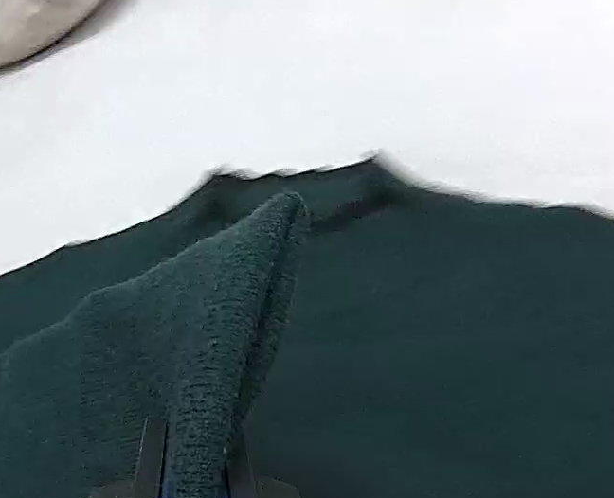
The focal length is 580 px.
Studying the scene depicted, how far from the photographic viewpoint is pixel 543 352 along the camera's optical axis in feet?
0.70

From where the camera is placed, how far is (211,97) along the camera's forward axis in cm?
40.7

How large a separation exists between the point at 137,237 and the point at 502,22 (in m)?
0.30

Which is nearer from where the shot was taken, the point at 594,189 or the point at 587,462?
the point at 587,462

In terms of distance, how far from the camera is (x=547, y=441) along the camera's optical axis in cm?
19.0

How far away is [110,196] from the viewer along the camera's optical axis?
0.36 metres

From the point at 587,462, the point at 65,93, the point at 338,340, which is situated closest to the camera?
the point at 587,462

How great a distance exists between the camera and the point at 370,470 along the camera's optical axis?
19.8 cm

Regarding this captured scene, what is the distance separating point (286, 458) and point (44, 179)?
291mm

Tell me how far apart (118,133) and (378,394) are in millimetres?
286

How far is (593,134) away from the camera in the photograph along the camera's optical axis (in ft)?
0.98

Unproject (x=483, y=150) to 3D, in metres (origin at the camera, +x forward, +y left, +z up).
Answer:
(0.309, -0.098, 0.054)

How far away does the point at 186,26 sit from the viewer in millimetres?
503

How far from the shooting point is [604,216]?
0.25 m

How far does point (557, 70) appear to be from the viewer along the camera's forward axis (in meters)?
0.34

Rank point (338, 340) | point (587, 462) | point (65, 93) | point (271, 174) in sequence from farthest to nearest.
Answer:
1. point (65, 93)
2. point (271, 174)
3. point (338, 340)
4. point (587, 462)

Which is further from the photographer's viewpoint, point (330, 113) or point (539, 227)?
point (330, 113)

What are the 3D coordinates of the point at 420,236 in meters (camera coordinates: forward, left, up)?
(0.266, -0.052, 0.006)

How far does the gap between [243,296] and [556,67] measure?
30.6 cm

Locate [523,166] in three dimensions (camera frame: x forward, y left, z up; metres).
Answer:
(0.294, -0.115, 0.044)

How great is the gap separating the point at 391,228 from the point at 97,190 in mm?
202

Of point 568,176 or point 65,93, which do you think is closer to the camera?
point 568,176
